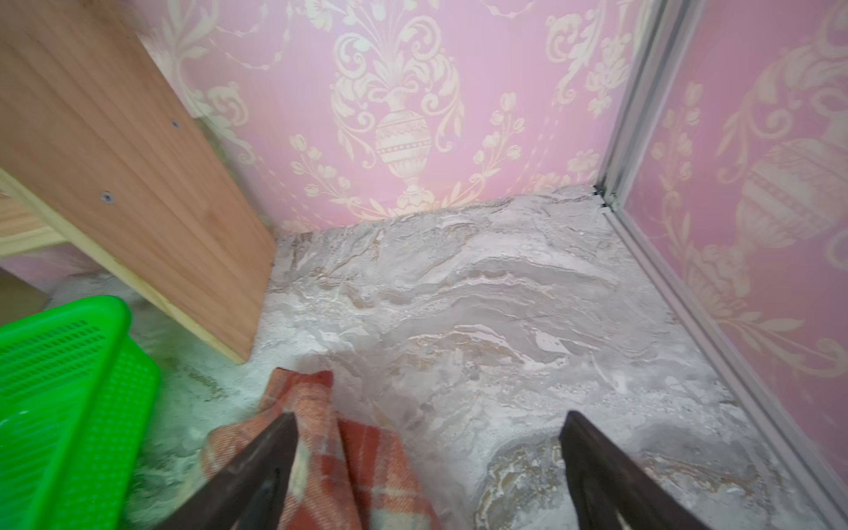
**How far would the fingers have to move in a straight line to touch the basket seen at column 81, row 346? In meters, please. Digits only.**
0.396

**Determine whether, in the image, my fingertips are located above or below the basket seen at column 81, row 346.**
below

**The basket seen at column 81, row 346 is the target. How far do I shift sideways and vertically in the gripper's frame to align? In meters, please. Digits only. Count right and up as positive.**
(-0.342, -0.115)

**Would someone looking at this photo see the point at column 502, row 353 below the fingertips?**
no

